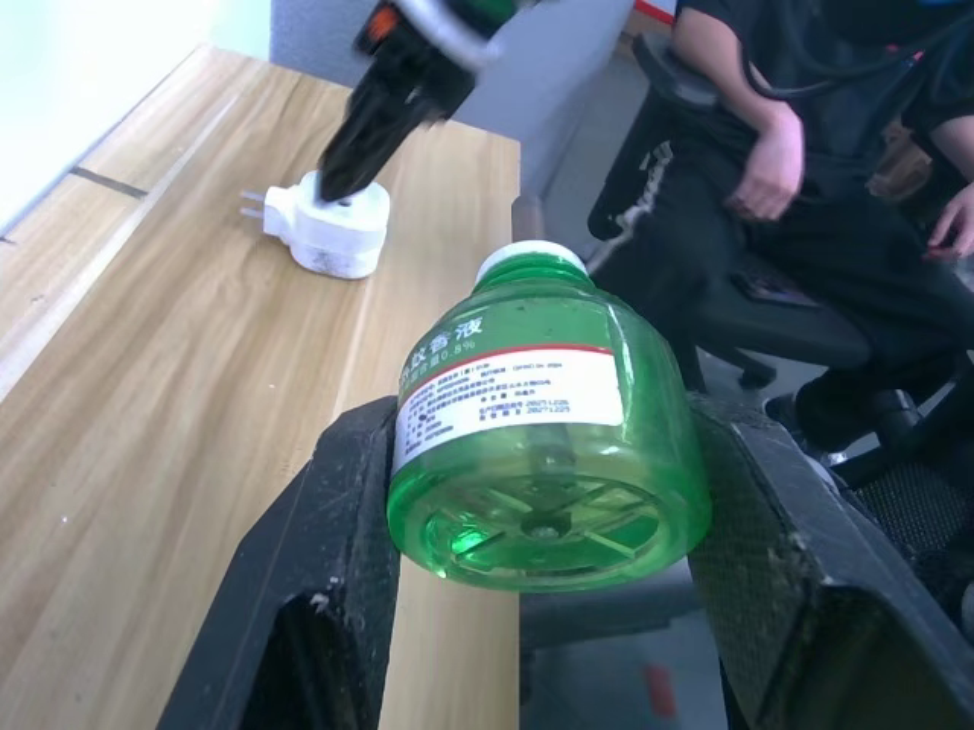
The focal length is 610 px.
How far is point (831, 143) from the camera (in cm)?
91.5
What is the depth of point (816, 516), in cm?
6.2
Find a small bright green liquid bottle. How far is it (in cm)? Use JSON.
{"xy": [541, 420], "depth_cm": 6.7}
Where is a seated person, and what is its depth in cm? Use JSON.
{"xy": [790, 137], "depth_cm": 86.8}
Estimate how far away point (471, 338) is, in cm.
7.8
